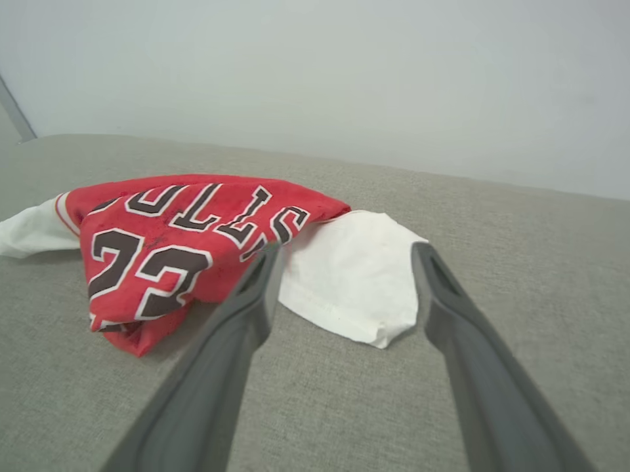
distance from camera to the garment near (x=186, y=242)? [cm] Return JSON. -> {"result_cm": 20.9}
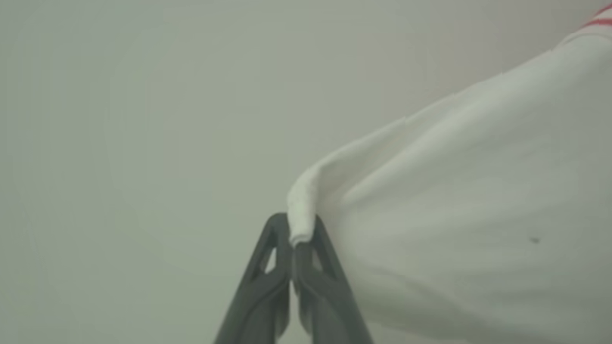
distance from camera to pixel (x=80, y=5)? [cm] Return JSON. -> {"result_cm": 32.3}
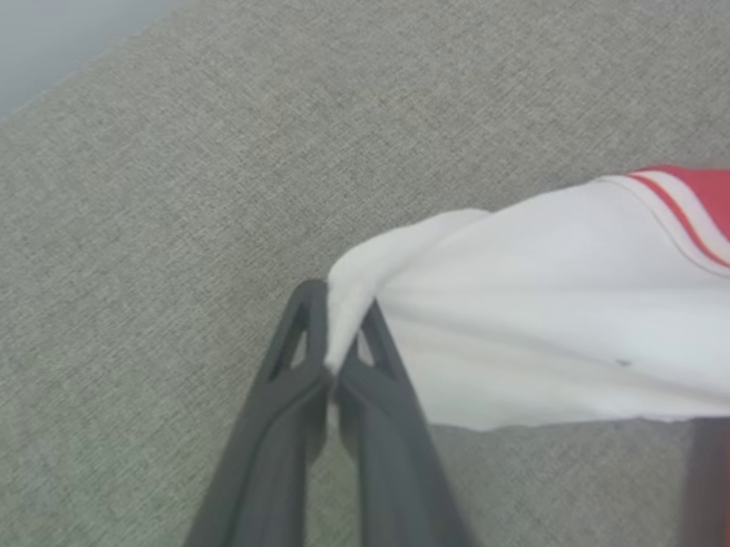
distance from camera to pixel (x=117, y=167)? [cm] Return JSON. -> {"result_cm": 19.0}
